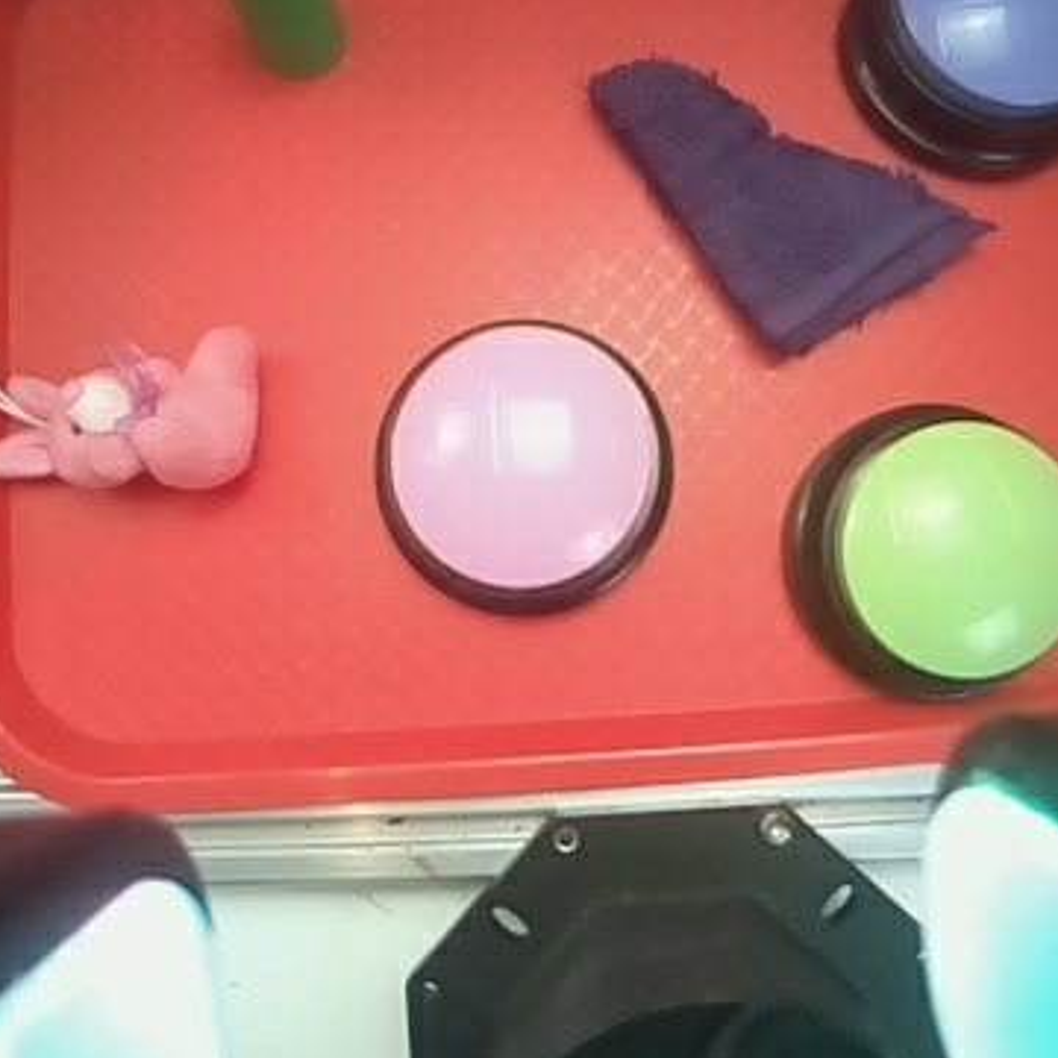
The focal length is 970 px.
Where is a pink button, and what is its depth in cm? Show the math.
Position in the image: (524, 459)
Edge pixels: (521, 324), (521, 609)
Apparent span = 609 - 324 = 285 px
True span: about 7.8 cm
Depth = focal length * true span / apparent span = 970 * 7.8 / 285 = 26.5 cm
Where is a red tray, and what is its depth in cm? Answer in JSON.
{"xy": [580, 689], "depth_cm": 28.3}
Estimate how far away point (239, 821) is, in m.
0.282
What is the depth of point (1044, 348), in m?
0.291
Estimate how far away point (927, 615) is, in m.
0.255
